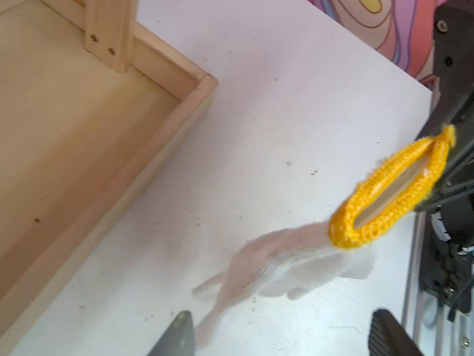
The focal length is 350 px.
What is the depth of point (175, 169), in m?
0.355
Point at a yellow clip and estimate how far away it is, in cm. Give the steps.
Position in the image: (434, 146)
Edges: (378, 168), (413, 208)
Span in the image = sqrt((413 - 378)^2 + (208 - 168)^2) = 53 px
Physical span: about 2.0 cm
Depth = focal length * physical span / span in the image = 350 * 2.0 / 53 = 13.2 cm
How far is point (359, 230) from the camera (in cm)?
12.6
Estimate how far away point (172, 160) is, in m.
0.359
